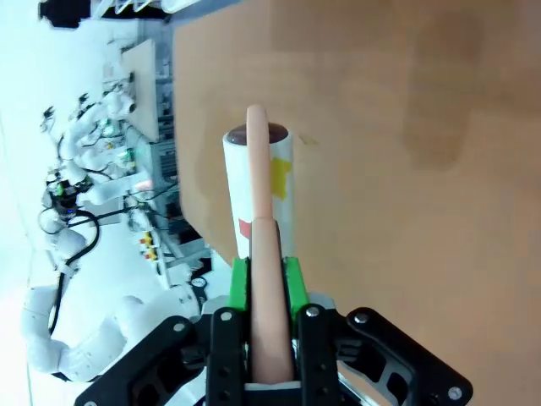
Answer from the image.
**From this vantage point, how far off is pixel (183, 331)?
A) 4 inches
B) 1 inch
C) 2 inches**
A

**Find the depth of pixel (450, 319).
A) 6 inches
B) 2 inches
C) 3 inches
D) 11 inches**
D

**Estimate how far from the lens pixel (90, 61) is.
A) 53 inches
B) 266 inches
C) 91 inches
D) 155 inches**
D

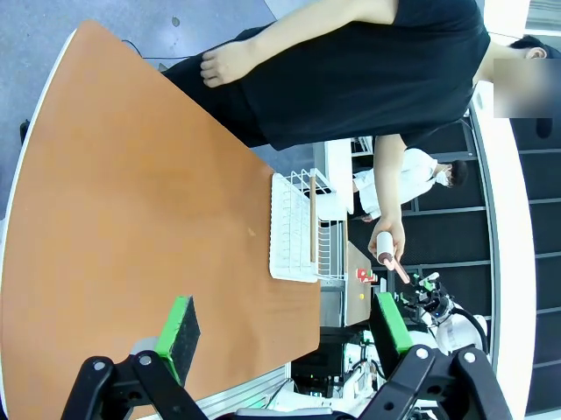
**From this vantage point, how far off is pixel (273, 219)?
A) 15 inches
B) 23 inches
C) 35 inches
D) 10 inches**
C

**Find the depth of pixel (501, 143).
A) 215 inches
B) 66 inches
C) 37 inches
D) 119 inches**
D

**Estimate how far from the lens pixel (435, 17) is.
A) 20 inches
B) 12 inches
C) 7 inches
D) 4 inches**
A

